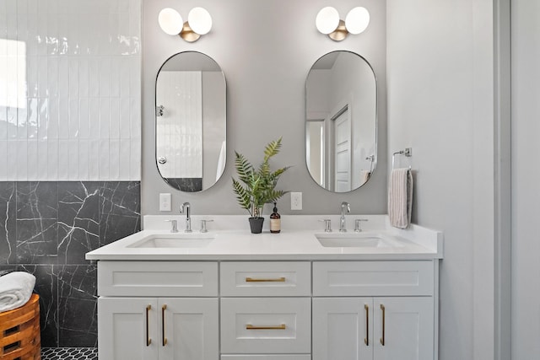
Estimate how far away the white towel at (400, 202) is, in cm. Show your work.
Edge pixels: (402, 167), (400, 228)
True span ≈ 32.8 cm
Span in the image = √((402 - 400)² + (228 - 167)²) = 61 px
Focal length ≈ 290 px
Distance from the camera = focal length · true span / span in the image = 290 · 32.8 / 61 = 155.9 cm
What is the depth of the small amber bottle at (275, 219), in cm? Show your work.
Edge pixels: (275, 202), (275, 233)
True span ≈ 19.5 cm
Span in the image = 233 - 202 = 31 px
Distance from the camera = focal length · true span / span in the image = 290 · 19.5 / 31 = 182.4 cm
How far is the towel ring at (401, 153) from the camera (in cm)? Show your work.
Edge pixels: (409, 147), (409, 168)
True span ≈ 12.0 cm
Span in the image = 168 - 147 = 21 px
Distance from the camera = focal length · true span / span in the image = 290 · 12.0 / 21 = 165.7 cm
